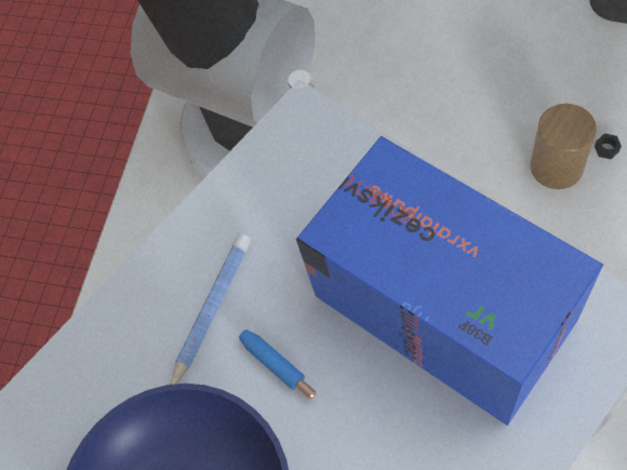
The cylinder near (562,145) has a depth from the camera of 672 millimetres.
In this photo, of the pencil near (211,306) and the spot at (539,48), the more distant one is the spot at (539,48).
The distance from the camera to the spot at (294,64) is 670 millimetres.
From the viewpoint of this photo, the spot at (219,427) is 409 millimetres away.
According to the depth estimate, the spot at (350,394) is 418 millimetres from the camera.
